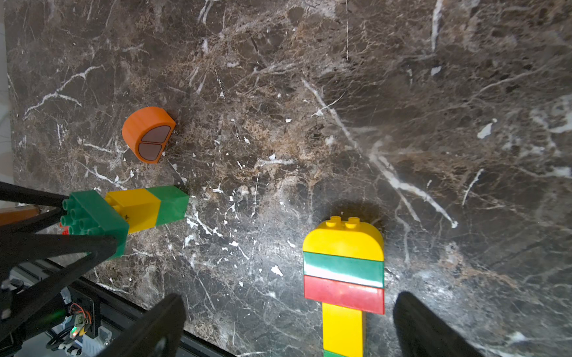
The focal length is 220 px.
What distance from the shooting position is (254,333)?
25.3 centimetres

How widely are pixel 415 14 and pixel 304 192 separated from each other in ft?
0.534

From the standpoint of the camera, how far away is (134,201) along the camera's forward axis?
0.232 metres

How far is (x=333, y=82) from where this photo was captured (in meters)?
0.199

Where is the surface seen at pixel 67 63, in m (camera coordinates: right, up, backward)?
(-0.379, 0.185, -0.388)

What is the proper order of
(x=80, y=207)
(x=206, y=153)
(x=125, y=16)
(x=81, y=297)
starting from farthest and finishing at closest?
(x=81, y=297) → (x=125, y=16) → (x=206, y=153) → (x=80, y=207)

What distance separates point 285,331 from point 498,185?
0.749 ft

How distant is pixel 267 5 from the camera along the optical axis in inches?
8.78

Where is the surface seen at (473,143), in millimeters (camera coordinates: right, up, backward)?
(138, 24, -159)

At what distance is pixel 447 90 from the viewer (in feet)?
0.538

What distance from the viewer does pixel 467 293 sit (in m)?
0.166

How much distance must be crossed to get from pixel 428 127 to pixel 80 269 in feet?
0.944

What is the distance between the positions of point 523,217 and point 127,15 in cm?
48.5

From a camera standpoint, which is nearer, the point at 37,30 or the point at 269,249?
the point at 269,249

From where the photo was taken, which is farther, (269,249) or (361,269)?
(269,249)

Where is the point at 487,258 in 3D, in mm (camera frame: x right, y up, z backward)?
(148, -55, -160)

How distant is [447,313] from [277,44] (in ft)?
0.876

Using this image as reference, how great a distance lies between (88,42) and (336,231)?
46.9 centimetres

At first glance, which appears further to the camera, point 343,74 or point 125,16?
point 125,16

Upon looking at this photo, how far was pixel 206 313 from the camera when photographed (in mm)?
283

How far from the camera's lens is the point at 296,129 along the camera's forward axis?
217mm

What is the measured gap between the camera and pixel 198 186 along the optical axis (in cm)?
27.6

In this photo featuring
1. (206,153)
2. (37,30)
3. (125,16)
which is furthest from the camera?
(37,30)
